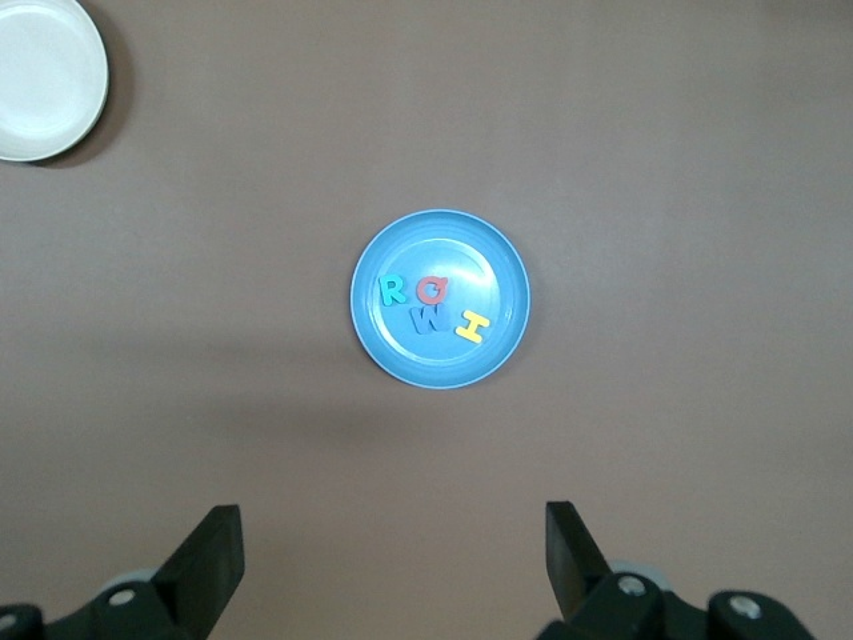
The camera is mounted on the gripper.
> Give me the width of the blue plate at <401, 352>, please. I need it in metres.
About 0.199 metres, judging by the image.
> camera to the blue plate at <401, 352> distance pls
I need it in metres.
0.586 metres, roughly.
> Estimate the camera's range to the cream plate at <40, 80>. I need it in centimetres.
I'd say 57.8 centimetres.
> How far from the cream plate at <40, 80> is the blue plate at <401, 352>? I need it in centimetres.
51.1 centimetres
